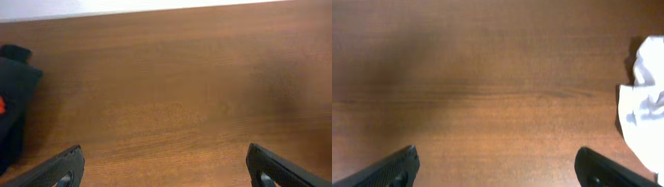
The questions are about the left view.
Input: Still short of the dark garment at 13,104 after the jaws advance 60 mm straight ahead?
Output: yes
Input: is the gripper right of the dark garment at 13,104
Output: yes
